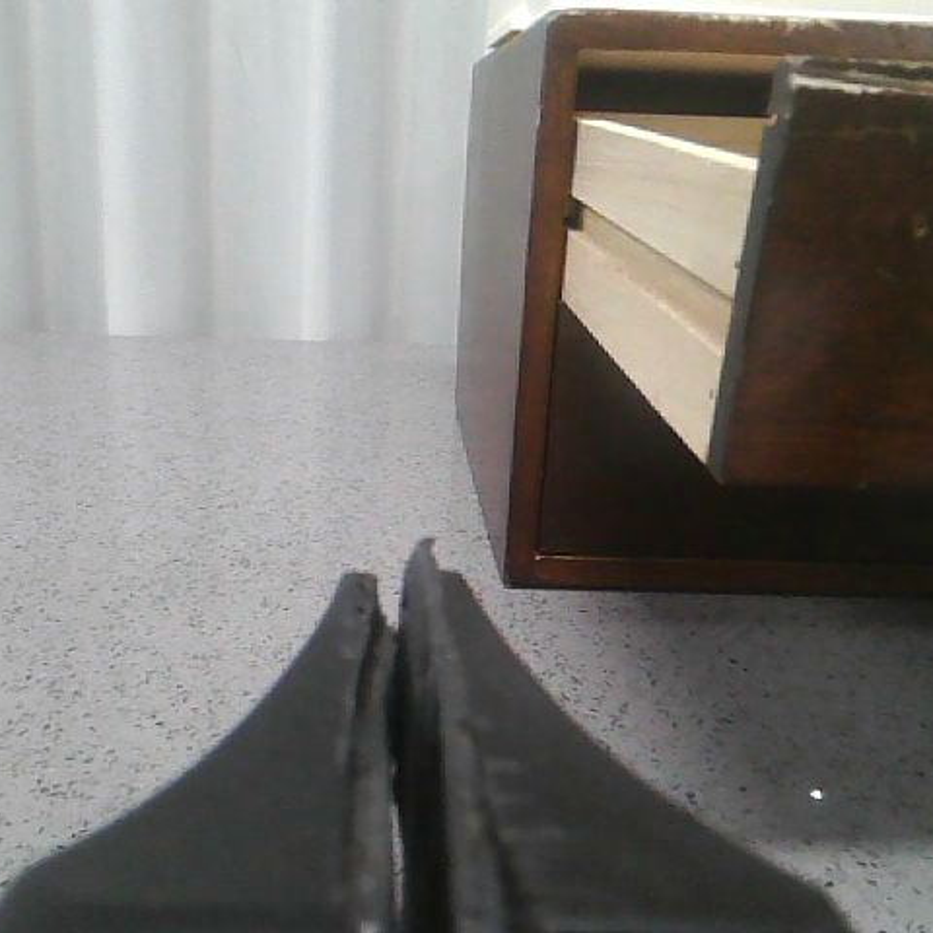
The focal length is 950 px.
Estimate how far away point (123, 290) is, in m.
0.790
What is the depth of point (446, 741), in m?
0.076
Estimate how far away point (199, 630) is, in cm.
34.1
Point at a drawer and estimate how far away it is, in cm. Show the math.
Location: (799, 276)
Edge pixels: (794, 61), (794, 484)
Size in pixels = 484 - 61 = 423 px
Actual size ≈ 7.7 cm
Distance from the camera = focal length · actual size / size in pixels = 950 · 7.7 / 423 = 17.3 cm
